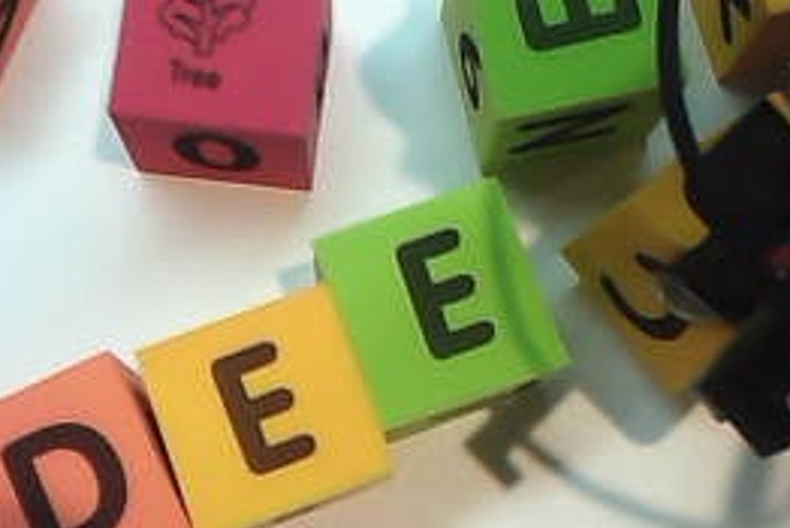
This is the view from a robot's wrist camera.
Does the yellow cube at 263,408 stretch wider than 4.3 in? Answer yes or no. no
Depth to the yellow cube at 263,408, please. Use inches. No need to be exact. approximately 13 in
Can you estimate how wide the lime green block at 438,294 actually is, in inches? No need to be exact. approximately 2 in
